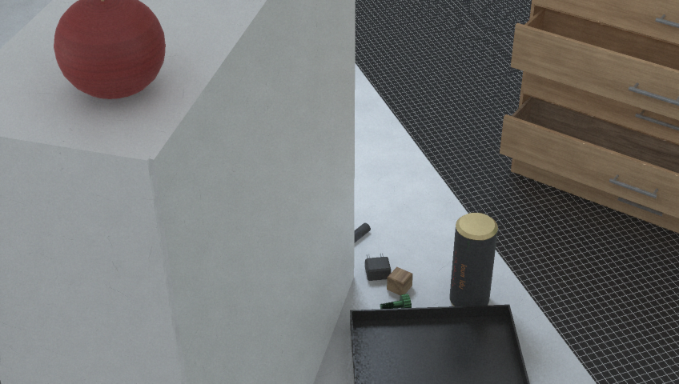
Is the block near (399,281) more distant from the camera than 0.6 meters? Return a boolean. True
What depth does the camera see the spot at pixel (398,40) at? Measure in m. 3.77 meters
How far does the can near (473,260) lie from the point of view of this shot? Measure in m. 1.27 meters
